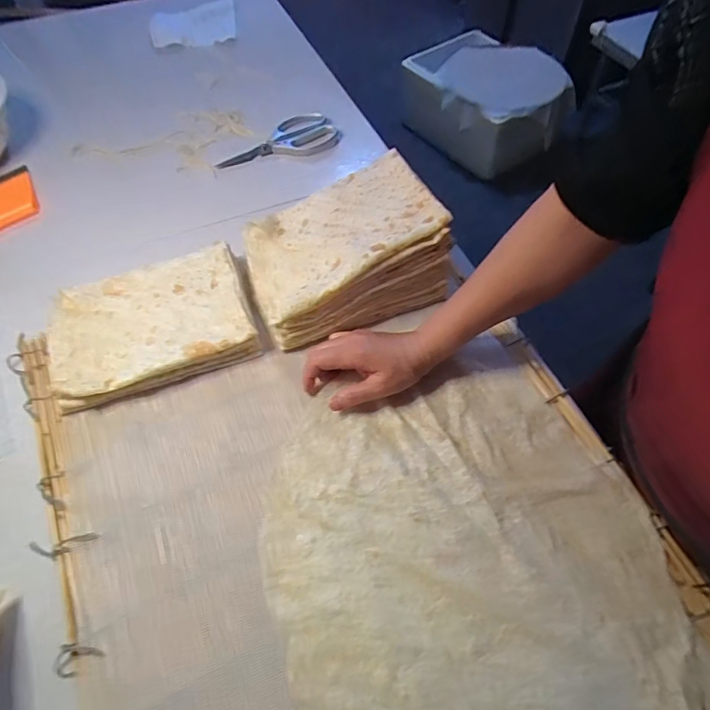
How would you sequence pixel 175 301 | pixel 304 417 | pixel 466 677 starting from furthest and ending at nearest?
pixel 175 301
pixel 304 417
pixel 466 677

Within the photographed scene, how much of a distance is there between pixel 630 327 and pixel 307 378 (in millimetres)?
374

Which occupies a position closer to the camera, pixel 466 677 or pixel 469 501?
pixel 466 677

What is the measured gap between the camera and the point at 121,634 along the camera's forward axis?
41.4 centimetres

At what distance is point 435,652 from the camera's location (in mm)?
392

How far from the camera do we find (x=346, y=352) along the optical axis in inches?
19.78

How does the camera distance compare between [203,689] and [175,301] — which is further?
[175,301]

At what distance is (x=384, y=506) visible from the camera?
1.511 ft

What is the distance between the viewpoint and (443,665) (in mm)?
387

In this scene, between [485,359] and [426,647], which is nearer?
[426,647]

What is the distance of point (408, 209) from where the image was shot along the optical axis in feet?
1.761

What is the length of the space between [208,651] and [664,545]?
424 millimetres

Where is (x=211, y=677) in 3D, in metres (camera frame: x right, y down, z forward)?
(-0.119, 0.269, 0.394)

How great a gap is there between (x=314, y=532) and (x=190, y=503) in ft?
0.426

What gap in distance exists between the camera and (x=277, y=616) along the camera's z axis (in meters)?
0.415

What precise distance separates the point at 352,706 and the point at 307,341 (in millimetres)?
360

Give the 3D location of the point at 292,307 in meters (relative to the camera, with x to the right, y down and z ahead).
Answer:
(-0.069, -0.053, 0.527)

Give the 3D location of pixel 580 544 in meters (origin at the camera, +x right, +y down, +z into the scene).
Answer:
(0.210, 0.176, 0.424)

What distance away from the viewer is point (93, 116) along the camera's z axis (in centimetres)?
106.6

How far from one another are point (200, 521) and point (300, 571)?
11.2cm

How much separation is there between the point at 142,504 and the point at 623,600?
1.510 ft

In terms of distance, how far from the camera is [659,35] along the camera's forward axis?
26.6 centimetres

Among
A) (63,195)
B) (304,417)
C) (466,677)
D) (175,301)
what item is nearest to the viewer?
(466,677)
